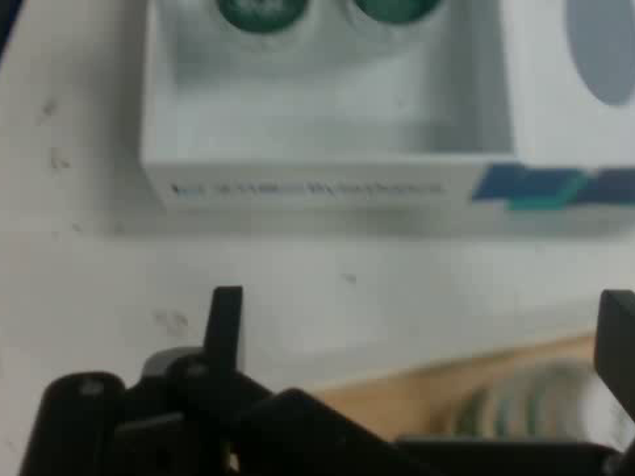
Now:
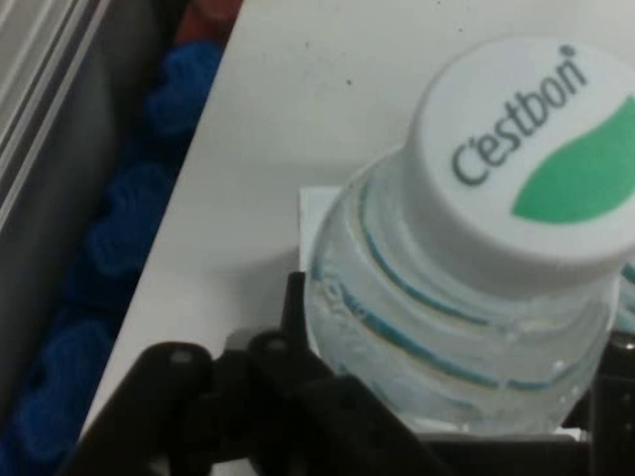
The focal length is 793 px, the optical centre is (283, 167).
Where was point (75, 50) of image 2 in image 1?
out of view
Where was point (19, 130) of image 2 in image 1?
out of view
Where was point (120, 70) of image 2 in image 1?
out of view
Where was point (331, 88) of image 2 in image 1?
out of view
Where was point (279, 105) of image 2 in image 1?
out of view
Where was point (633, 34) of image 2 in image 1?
out of view
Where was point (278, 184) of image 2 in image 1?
out of view
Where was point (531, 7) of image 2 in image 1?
out of view
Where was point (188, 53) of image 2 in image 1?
out of view
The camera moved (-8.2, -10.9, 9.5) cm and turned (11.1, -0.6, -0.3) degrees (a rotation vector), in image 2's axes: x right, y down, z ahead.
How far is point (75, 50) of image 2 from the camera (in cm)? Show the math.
Match in image 1: out of view, so can't triangulate
Depth by eye ≈ 64.1 cm
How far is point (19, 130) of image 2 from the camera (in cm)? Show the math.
Match in image 1: out of view, so can't triangulate
Depth by eye ≈ 56.2 cm
